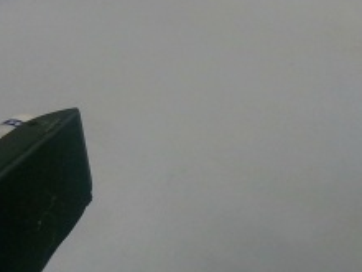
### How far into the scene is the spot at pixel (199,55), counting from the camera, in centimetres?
27.2 centimetres from the camera.

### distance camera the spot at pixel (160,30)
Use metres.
Estimated at 0.315 metres.

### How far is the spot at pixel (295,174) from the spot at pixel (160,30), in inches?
My estimate is 7.7 inches.

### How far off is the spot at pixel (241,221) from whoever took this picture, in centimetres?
It's 15.8 centimetres away.

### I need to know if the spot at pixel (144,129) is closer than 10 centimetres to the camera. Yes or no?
no

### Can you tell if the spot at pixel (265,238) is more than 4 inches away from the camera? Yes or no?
yes

